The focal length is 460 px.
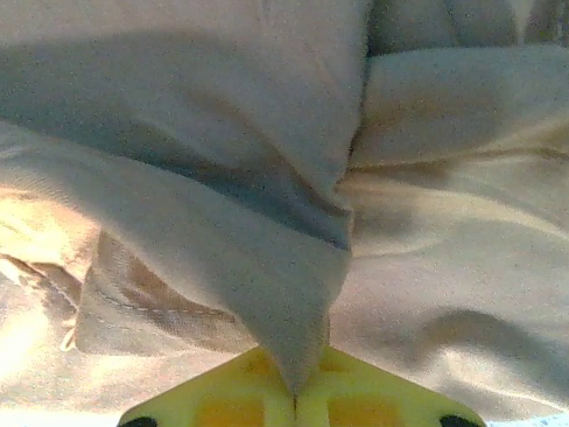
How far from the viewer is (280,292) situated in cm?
8.3

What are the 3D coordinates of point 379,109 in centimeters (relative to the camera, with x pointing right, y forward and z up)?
(1.8, 8.4, 1.9)

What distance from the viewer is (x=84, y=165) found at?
0.094m

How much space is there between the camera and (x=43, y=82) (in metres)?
0.108

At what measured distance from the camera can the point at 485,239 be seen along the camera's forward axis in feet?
0.329

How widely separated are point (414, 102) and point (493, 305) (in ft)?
0.179

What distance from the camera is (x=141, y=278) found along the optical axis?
0.108 m

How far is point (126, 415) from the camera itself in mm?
65

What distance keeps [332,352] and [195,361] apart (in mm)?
77

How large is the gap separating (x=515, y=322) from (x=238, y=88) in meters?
0.082

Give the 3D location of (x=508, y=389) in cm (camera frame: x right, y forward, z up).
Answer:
(5.2, 10.6, -4.1)

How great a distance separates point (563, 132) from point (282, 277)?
0.178 feet

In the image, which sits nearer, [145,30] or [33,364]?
[145,30]

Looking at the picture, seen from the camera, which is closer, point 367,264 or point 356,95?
point 356,95

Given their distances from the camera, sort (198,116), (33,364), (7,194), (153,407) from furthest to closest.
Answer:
1. (33,364)
2. (7,194)
3. (198,116)
4. (153,407)

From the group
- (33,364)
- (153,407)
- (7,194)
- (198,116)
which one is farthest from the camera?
(33,364)

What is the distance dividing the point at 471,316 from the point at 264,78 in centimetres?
7.3

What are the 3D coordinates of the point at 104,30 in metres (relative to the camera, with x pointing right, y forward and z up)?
(-0.040, 0.101, 0.041)

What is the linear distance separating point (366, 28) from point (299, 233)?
1.62 inches

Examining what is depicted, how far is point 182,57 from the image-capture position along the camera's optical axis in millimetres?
97

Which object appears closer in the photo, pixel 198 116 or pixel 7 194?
pixel 198 116

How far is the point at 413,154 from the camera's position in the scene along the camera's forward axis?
8.6cm

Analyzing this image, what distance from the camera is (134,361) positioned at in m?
0.152
